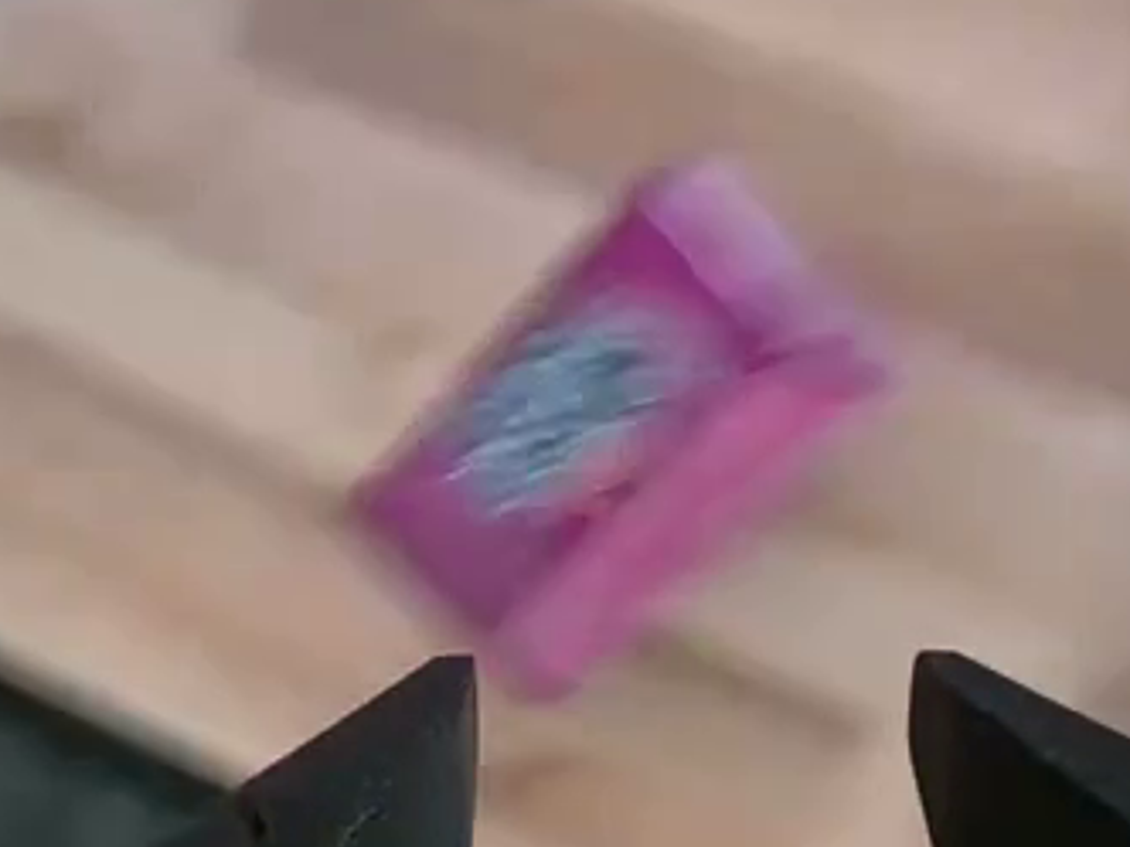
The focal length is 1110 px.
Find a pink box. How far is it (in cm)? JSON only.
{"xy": [624, 433], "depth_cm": 15.2}
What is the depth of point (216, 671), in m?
0.310
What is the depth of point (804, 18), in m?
0.254
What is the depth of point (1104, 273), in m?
0.251
